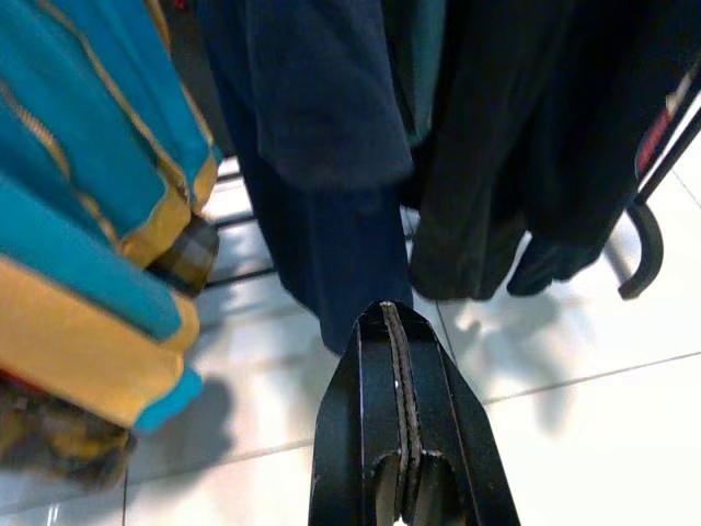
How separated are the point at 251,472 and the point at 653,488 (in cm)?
60.0

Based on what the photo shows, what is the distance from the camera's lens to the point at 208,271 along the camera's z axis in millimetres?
749

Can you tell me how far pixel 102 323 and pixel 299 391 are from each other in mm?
449

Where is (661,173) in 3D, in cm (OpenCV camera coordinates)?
(49.2, -12.7, 69.7)

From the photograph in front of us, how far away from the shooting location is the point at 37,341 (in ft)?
1.051

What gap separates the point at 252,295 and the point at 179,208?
34.1cm

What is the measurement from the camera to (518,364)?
74.7cm

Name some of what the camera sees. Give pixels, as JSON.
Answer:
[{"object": "navy garment", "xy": [318, 132]}]

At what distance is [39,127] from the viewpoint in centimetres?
36.7

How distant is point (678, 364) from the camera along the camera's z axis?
2.369ft

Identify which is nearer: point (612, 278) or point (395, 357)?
point (395, 357)

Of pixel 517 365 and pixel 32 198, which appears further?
pixel 517 365

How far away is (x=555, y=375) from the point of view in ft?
2.401

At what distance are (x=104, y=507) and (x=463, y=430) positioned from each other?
0.836m

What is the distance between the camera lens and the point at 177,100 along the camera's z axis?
21.47 inches

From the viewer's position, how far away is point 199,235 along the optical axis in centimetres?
72.8

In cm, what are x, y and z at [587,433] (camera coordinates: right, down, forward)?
(36.8, 27.8, 68.2)

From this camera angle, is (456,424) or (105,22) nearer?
(456,424)
